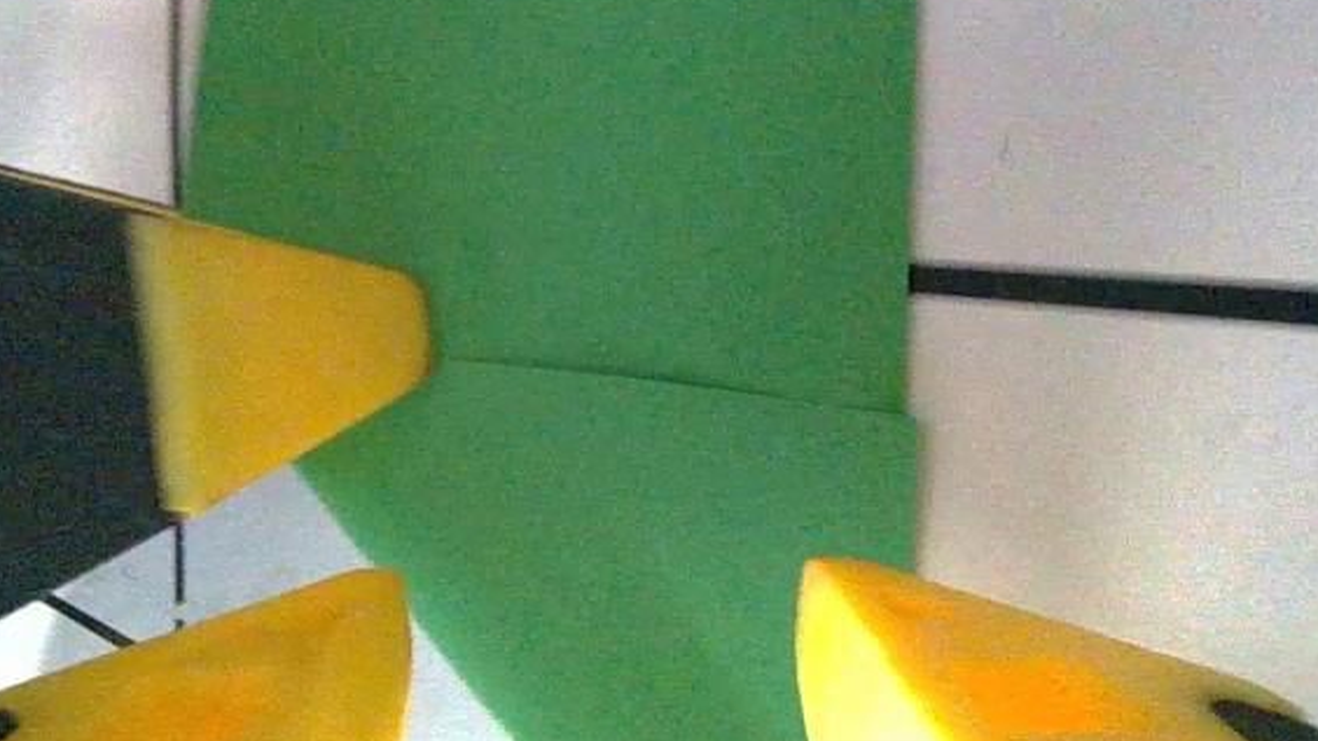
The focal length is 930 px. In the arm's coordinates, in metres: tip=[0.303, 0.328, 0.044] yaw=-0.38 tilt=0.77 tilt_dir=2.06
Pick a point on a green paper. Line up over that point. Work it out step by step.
Green paper: pixel (562, 47)
Where the gripper would land: (749, 536)
Error right in the picture ~ -0.027 m
Error up in the picture ~ 0.068 m
Picture right, in the arm's axes = (cos(yaw), sin(yaw)) = (cos(-0.38), sin(-0.38)) = (0.929, -0.371)
Picture up, in the arm's axes = (-sin(yaw), cos(yaw)) = (0.371, 0.929)
Move = error right * picture right + error up * picture up = -0.027 * (0.929, -0.371) + 0.068 * (0.371, 0.929) = (0.000, 0.073) m
New position = tip + move = (0.303, 0.328) + (0.000, 0.073) = (0.303, 0.401) m
Length of the move = sqrt(0.000**2 + 0.073**2) = 0.073 m
Already lined up (within 0.02 m)? 0.073 >= 0.02, so no
